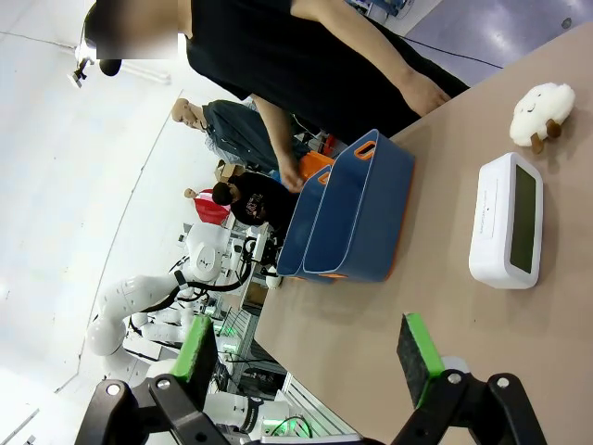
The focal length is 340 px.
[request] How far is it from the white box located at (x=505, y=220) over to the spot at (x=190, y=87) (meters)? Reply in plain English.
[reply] The white box located at (x=505, y=220) and the spot at (x=190, y=87) are 5.29 meters apart.
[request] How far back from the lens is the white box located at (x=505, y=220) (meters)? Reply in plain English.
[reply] Looking through the camera, the white box located at (x=505, y=220) is about 0.28 meters away.
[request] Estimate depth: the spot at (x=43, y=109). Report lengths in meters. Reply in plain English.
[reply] In camera coordinates, the spot at (x=43, y=109) has a depth of 3.67 meters.
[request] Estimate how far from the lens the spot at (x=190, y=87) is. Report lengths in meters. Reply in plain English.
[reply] The range from the camera to the spot at (x=190, y=87) is 4.73 meters.
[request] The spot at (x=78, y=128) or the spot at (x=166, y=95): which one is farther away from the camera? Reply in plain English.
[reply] In this photo, of the spot at (x=78, y=128) and the spot at (x=166, y=95), the more distant one is the spot at (x=166, y=95).
